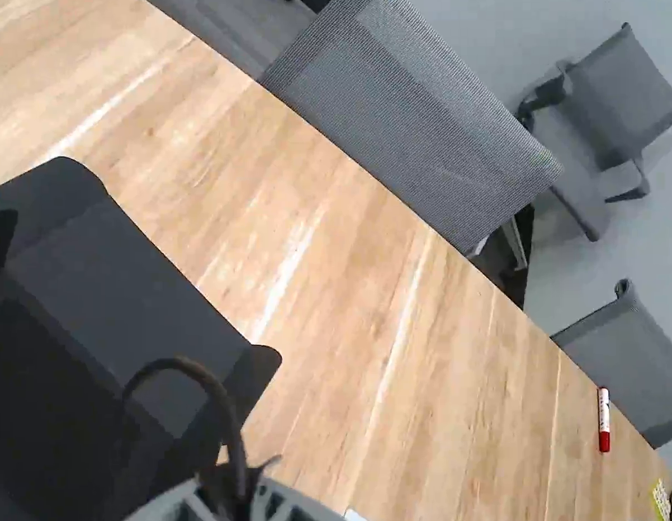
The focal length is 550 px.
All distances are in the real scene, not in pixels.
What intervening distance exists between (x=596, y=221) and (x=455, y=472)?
1.69 m

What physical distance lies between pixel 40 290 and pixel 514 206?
0.75 m

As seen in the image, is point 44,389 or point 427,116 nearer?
point 44,389

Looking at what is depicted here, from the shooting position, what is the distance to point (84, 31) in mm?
620

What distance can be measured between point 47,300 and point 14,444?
0.18 meters

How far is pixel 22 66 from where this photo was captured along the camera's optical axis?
54.2cm

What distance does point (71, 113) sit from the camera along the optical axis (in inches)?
21.92

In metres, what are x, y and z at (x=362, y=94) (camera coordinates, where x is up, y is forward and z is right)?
(0.262, 0.882, 0.044)

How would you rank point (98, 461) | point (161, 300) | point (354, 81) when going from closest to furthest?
point (98, 461)
point (161, 300)
point (354, 81)

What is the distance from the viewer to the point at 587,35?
7.320 feet

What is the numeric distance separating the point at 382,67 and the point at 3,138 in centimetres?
56.5

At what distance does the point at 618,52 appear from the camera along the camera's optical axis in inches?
83.09

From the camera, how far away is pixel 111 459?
1.137 ft

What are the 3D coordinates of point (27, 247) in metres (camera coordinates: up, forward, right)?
(0.018, 0.439, -0.266)

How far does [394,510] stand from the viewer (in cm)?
60.5

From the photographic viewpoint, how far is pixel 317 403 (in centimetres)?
59.9

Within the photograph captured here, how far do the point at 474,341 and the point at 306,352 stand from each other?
1.098ft

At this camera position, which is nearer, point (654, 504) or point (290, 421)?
point (290, 421)

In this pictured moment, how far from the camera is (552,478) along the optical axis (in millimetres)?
840

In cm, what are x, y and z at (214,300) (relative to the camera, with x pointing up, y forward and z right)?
(-3.8, 56.9, -12.5)

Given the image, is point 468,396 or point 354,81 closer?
point 468,396

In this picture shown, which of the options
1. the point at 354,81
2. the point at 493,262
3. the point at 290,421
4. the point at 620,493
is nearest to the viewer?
the point at 290,421

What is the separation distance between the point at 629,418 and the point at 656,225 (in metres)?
1.13
